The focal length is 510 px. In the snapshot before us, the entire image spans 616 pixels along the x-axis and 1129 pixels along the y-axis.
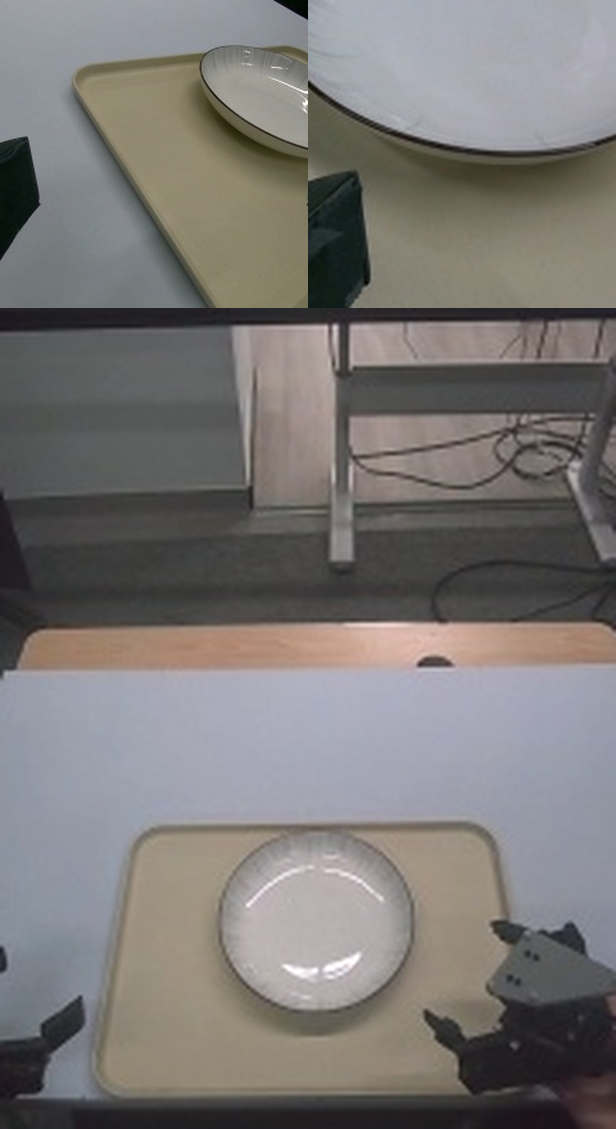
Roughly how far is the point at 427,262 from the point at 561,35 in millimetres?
125

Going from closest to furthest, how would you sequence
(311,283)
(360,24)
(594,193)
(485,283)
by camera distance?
(311,283) → (485,283) → (594,193) → (360,24)

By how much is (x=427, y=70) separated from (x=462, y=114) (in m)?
0.029

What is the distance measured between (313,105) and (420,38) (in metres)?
0.054

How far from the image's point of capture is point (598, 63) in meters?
0.221

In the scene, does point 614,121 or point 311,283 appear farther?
point 614,121

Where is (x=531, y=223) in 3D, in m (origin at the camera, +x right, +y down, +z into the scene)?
(0.026, 0.025, 0.183)

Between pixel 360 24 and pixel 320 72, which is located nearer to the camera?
pixel 320 72

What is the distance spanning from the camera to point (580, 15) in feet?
0.795

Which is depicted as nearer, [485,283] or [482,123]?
[485,283]

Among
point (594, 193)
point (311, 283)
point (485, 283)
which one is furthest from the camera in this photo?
point (594, 193)

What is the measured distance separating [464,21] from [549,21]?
41 mm

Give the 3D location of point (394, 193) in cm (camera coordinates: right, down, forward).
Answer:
(-2.3, 1.4, 19.1)

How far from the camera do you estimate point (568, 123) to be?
0.200 m

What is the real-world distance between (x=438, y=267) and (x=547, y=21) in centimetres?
13.1

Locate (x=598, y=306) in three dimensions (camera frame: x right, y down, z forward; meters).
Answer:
(0.046, 0.052, 0.164)

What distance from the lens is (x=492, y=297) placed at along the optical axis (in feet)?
0.548

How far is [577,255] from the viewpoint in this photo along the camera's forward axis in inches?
6.90

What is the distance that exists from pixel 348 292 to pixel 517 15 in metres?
0.186

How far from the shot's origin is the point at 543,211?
0.611ft

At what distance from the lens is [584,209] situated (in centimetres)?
18.6

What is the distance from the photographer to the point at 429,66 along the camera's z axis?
0.727ft

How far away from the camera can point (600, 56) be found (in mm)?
224
